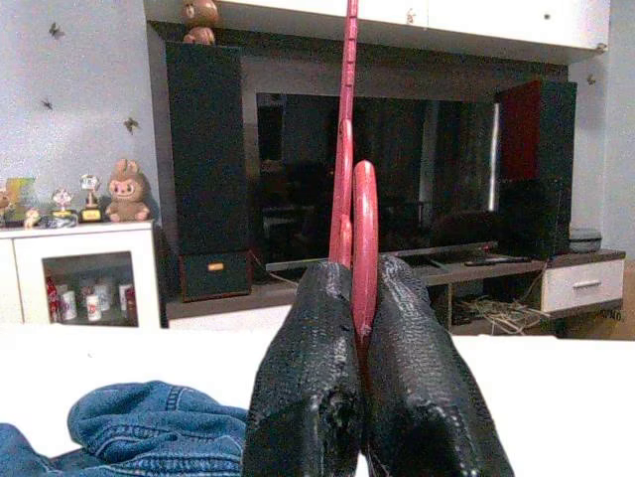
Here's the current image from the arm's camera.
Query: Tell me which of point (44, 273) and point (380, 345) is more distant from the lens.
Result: point (44, 273)
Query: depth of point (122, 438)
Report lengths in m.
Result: 0.256 m
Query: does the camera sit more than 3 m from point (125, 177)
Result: no
